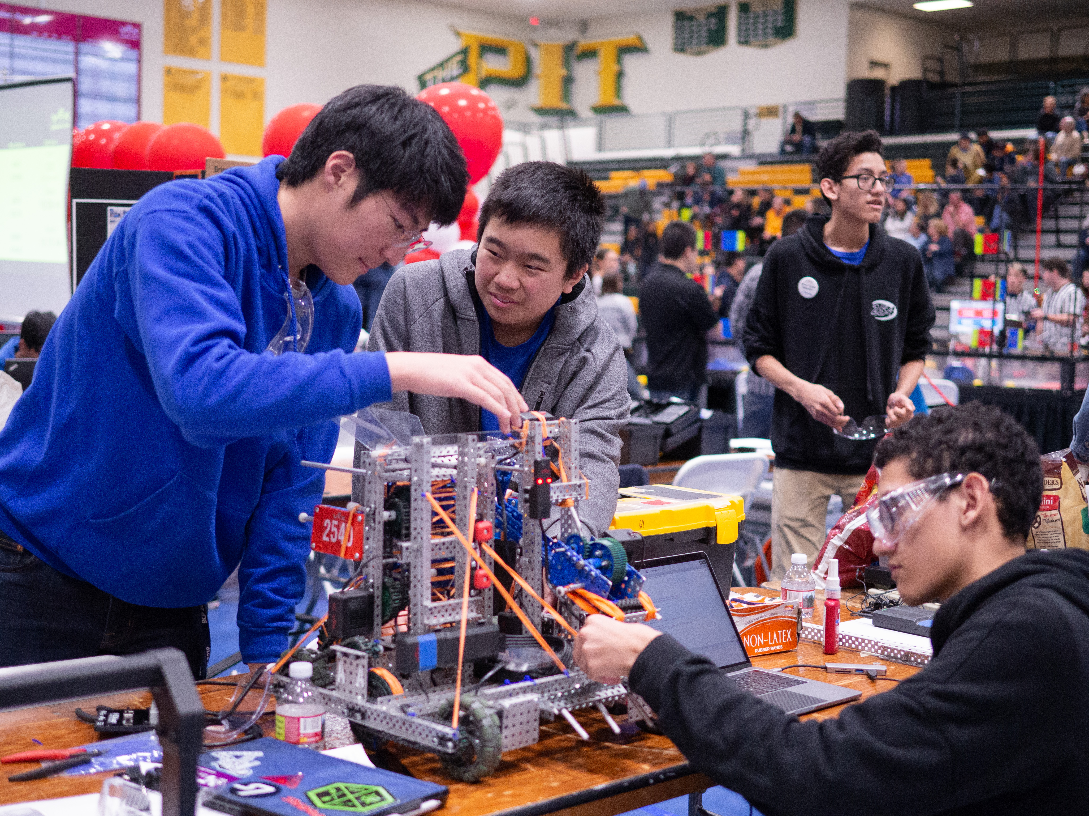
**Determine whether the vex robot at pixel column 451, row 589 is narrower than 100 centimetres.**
Yep.

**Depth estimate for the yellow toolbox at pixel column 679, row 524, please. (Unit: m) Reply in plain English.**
The estimated depth of the yellow toolbox at pixel column 679, row 524 from the camera is 2.795 metres.

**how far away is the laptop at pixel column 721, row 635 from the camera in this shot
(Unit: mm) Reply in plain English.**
The camera is separated from the laptop at pixel column 721, row 635 by 2334 millimetres.

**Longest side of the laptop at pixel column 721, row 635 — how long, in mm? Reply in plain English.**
Taking its longest dimension, the laptop at pixel column 721, row 635 measures about 329 millimetres.

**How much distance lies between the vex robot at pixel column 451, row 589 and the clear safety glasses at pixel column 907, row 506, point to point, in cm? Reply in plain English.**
Between the vex robot at pixel column 451, row 589 and the clear safety glasses at pixel column 907, row 506, the distance is 58.1 centimetres.

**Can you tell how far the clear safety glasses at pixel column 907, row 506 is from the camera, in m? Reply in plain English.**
The clear safety glasses at pixel column 907, row 506 lies at roughly 1.922 metres from the camera.

